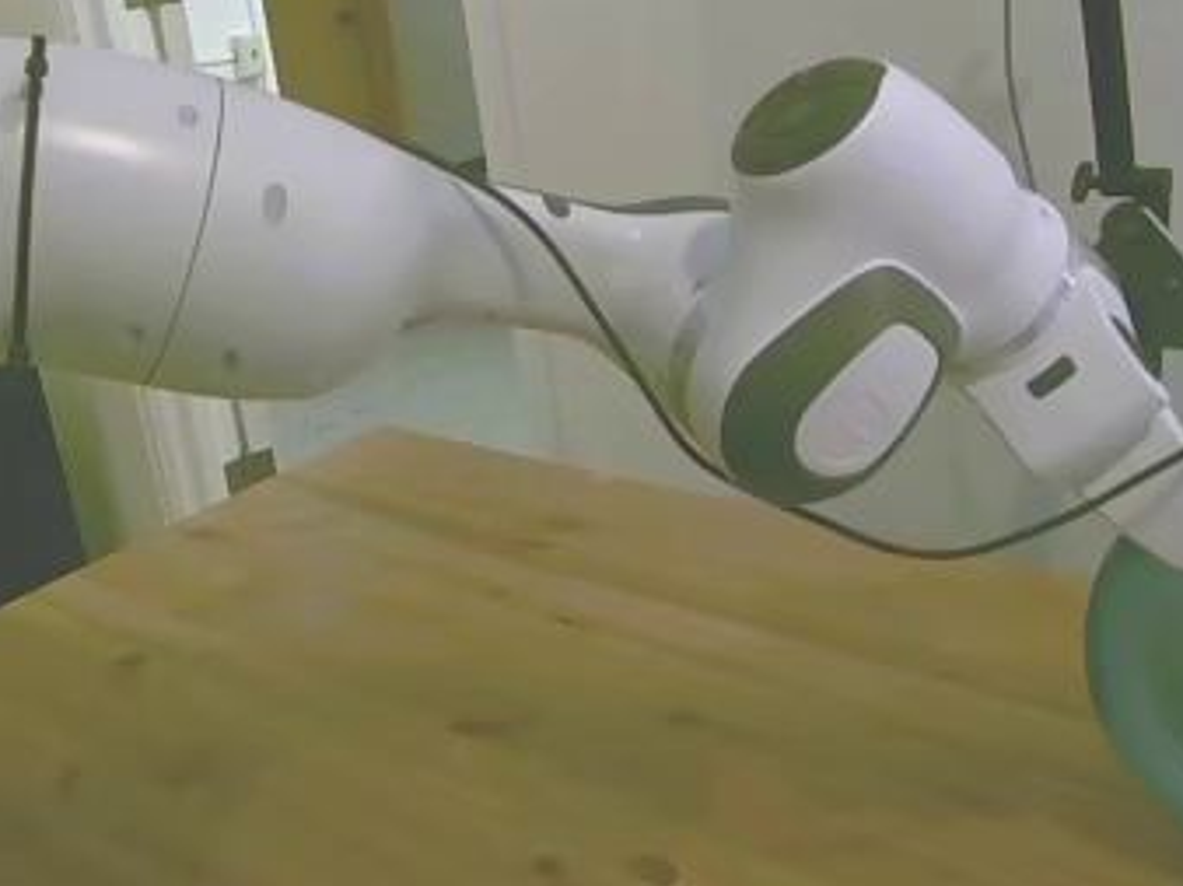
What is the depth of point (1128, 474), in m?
0.561
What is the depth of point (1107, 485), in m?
0.564
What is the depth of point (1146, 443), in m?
0.558
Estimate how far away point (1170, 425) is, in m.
0.555
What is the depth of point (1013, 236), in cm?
56.0
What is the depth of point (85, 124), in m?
0.408
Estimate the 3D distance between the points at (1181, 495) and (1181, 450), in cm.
2.1
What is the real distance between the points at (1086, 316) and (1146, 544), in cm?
9.8
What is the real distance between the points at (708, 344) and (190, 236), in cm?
22.3
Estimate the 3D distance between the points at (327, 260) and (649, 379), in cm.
20.5
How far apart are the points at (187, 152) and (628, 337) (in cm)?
25.2
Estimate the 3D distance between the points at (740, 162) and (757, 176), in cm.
1.4
